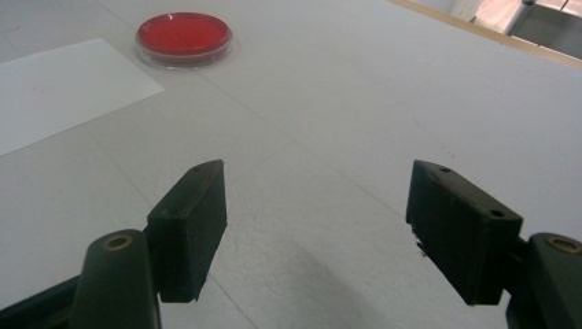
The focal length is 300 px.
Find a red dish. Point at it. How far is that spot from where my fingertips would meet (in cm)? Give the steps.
Where the fingertips would meet: at (314, 181), depth ≈ 11.2 cm
Red dish: at (183, 37), depth ≈ 25.1 cm
Forward = object depth − fingertip depth = 25.1 − 11.2 = 13.9 cm
Right of the fingertips ≈ -9.9 cm
Down from the fingertips ≈ -11.4 cm
Distance = √(forward² + right² + down²) = √(13.9² + (-9.9)² + (-11.4)²) = 20.5 cm
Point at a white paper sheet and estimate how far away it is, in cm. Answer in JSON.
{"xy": [73, 82], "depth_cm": 21.6}
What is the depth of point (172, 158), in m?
0.176
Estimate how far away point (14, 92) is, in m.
0.204
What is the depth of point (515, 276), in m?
0.065
